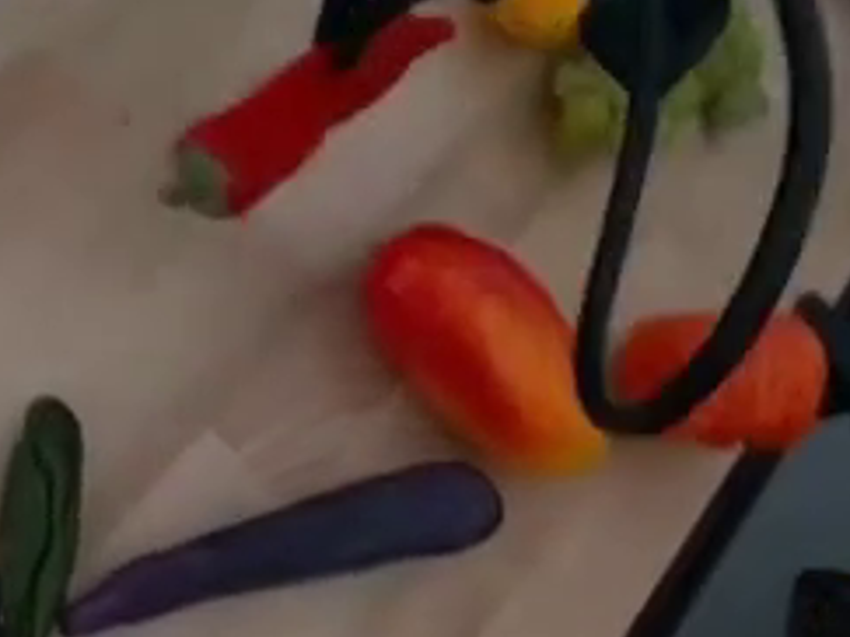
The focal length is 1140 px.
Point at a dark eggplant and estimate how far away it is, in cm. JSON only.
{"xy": [411, 512], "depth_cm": 41.4}
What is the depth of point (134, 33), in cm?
42.8
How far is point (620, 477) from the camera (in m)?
0.499
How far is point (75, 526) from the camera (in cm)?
37.8
